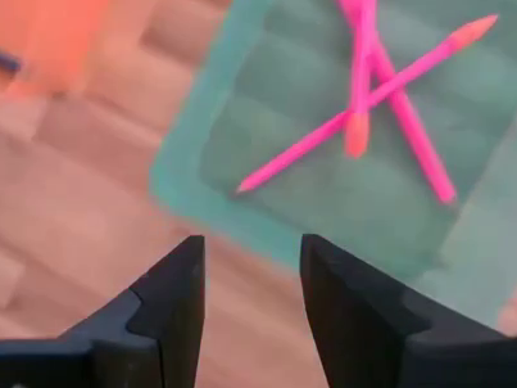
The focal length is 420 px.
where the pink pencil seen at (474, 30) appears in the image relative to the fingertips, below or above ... above
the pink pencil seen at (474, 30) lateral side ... right
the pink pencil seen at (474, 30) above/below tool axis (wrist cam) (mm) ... up by 54
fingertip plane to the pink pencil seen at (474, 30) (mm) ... 164
